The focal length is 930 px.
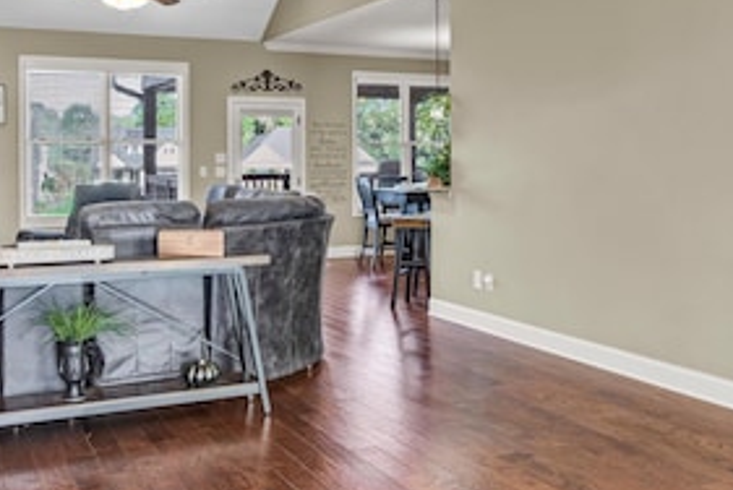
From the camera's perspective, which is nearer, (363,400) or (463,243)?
(363,400)

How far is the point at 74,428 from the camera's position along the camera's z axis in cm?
433

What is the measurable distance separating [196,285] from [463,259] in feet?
7.91

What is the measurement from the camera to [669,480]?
11.6 ft

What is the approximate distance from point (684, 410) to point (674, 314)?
0.54m

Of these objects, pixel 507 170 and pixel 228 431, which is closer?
pixel 228 431

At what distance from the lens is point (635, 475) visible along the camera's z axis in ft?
11.8

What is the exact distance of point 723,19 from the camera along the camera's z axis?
431 cm

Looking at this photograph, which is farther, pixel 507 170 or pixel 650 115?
pixel 507 170

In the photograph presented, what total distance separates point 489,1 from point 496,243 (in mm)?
1634

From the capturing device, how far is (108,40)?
10452 millimetres

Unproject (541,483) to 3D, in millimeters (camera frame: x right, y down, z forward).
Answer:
(658, 883, 3523)

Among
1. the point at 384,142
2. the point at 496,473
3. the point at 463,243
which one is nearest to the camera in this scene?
the point at 496,473

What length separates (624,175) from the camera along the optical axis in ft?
16.4

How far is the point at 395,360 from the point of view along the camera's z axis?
5.57m

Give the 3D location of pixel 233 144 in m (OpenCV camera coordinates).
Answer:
(-1.55, -1.20, 10.96)

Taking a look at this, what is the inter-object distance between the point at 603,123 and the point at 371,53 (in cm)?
663

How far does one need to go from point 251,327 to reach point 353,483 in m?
1.03

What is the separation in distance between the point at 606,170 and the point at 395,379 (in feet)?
5.42

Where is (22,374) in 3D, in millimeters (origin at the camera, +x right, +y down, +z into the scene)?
(-1567, 579, 4390)

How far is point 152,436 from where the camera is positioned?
4.19 meters

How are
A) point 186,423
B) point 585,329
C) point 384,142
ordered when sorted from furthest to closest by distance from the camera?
point 384,142
point 585,329
point 186,423

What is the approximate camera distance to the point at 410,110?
11.9 metres
